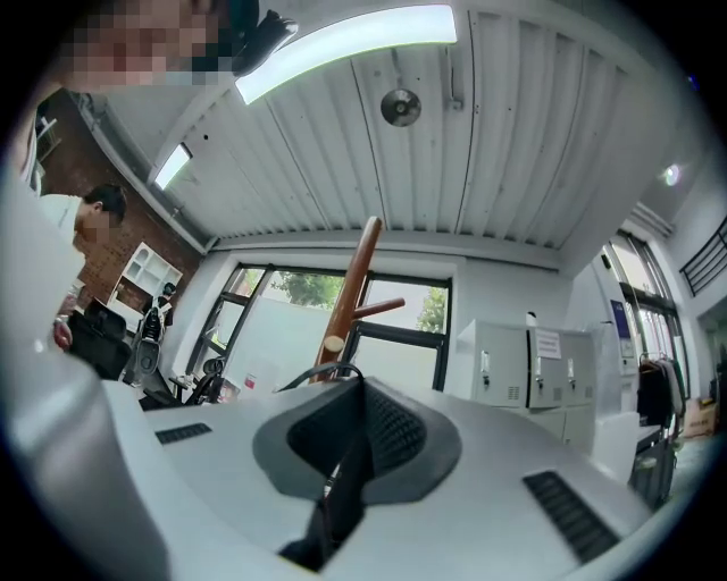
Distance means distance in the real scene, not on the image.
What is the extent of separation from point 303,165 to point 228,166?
103.7 cm

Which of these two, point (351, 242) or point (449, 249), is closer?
point (449, 249)

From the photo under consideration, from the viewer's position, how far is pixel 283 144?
1191mm

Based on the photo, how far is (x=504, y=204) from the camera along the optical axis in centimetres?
119.9

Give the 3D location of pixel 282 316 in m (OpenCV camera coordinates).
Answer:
(-1.081, 0.319, 2.073)

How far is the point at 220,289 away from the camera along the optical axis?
256.9 cm

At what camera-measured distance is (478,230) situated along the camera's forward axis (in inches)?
60.44

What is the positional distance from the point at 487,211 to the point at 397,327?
4.665ft

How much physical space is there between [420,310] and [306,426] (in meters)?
1.83

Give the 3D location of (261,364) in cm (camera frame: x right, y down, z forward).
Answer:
(-79.4, 56.1, 113.2)

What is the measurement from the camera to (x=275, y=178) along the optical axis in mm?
1534

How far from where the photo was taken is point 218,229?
258.4 cm

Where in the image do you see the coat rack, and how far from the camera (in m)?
[353,285], 0.260 m

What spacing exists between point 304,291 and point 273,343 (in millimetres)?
787

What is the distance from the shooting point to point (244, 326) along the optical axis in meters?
2.13

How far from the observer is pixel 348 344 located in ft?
5.50

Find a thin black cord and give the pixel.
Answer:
[324,369]

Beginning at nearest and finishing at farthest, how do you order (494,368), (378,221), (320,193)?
(378,221) → (494,368) → (320,193)

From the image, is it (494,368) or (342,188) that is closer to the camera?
(494,368)
